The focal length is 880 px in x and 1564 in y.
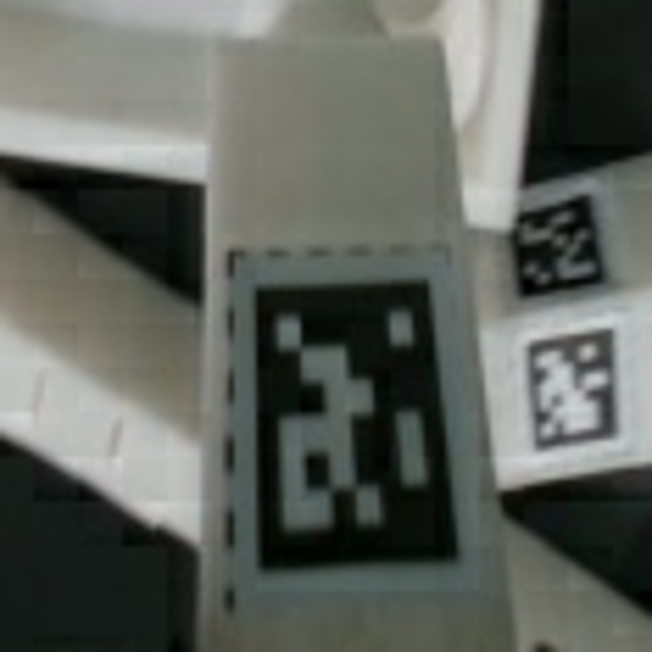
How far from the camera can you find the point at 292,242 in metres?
0.089

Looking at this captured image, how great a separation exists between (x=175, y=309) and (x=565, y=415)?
103 millimetres

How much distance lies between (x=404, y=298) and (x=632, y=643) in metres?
0.204

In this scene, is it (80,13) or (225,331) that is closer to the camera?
(225,331)

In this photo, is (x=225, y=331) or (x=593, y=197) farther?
(x=593, y=197)

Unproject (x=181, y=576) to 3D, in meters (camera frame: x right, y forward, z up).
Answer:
(-0.047, 0.283, -0.045)

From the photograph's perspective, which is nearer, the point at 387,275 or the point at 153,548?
the point at 387,275

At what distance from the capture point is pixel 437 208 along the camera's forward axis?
9.1 centimetres

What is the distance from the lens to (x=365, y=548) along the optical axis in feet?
0.255

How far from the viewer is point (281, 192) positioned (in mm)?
92

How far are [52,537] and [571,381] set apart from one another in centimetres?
16.4

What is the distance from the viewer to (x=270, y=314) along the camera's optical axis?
0.282 ft

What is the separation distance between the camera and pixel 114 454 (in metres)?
0.224

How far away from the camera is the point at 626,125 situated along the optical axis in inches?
8.44

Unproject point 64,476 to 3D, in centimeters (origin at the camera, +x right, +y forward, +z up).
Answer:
(-8.1, 27.0, -2.6)

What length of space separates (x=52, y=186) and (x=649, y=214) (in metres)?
0.150

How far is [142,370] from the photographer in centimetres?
22.6

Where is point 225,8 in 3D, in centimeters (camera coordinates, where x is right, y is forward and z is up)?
(-2.4, 20.6, 4.2)

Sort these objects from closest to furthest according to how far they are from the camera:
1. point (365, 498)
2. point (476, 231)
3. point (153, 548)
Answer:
point (365, 498) < point (476, 231) < point (153, 548)

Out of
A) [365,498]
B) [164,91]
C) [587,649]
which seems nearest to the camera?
[365,498]

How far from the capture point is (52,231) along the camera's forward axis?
23.2 centimetres

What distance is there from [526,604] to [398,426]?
0.185 m

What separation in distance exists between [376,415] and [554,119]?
146 millimetres
